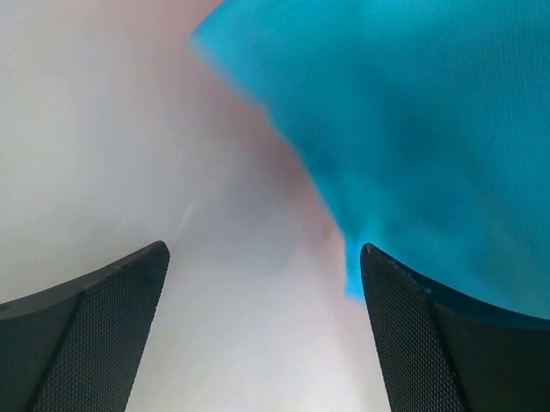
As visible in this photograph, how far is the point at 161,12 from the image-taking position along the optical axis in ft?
0.48

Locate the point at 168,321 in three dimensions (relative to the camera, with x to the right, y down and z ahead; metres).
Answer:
(-0.049, 0.052, 0.154)

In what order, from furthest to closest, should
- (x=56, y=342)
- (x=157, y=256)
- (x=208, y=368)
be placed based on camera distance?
(x=208, y=368) > (x=157, y=256) > (x=56, y=342)

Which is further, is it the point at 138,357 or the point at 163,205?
the point at 163,205

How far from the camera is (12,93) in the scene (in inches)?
4.43

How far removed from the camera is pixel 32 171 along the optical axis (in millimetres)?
117

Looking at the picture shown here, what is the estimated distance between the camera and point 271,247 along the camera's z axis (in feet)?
0.65

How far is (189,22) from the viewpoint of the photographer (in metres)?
0.16

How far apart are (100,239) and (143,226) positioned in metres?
0.02

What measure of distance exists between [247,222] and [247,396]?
0.10 m

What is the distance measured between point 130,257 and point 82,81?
7.0cm

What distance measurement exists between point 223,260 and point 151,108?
8.1cm

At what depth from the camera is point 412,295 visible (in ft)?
0.30

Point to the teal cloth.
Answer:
[412, 129]

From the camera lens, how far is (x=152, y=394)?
150mm

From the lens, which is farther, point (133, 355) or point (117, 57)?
point (117, 57)

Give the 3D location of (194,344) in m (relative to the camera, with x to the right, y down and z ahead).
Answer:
(-0.039, 0.066, 0.164)

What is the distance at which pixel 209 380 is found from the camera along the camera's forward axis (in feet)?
0.56
